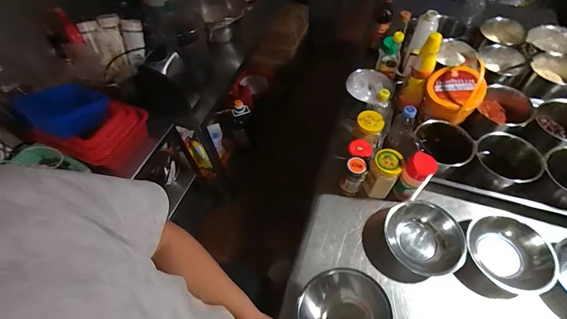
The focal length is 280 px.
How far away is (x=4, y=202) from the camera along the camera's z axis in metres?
0.21

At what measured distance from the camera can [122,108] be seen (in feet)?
3.07

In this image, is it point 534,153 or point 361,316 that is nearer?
point 361,316

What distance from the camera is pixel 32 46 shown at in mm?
1065

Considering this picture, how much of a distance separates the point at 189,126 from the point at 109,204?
2.761 ft

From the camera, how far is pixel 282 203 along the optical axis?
1364mm

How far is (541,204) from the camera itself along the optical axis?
2.408ft

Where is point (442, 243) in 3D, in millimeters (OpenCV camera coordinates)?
(394, 209, 693)

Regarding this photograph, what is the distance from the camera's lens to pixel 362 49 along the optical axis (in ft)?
4.23

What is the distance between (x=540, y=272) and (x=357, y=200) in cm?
43.7

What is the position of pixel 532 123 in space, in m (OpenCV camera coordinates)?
(0.788, -0.113, 0.882)

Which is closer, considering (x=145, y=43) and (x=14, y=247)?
(x=14, y=247)

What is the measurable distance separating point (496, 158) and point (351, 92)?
466mm

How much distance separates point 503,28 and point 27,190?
1.50 meters

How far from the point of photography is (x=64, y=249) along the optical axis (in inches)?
8.77

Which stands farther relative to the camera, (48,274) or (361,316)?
(361,316)

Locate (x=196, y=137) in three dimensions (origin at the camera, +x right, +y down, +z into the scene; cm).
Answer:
(-49.5, -12.4, 158.4)

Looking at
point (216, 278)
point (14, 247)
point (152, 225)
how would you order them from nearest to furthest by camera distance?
1. point (14, 247)
2. point (152, 225)
3. point (216, 278)

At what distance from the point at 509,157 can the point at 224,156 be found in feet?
4.25

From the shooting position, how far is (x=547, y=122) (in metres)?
0.89

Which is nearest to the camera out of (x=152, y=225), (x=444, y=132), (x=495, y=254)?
(x=152, y=225)

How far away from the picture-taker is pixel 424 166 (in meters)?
0.68

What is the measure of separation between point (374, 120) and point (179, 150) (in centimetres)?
85.2
